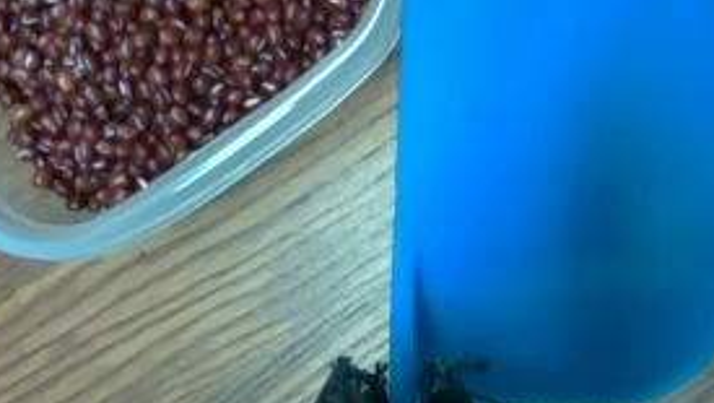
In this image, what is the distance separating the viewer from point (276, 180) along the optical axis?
313 mm

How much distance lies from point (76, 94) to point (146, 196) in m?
0.051

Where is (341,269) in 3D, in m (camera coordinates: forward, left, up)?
(0.310, 0.005, -0.024)

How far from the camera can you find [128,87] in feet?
0.877

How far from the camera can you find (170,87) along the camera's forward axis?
0.267m

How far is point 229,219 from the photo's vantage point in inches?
12.50

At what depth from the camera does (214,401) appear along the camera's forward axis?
32.1 cm

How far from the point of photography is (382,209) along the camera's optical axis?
30.6cm

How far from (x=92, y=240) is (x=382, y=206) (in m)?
0.103

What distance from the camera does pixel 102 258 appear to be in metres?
0.328

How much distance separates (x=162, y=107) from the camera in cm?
26.7

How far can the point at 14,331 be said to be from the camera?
1.101ft

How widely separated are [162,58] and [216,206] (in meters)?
0.070

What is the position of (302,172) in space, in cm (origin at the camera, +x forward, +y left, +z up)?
(31.1, 1.9, 1.1)

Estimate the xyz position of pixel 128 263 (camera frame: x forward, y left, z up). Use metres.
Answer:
(0.326, 0.085, -0.022)
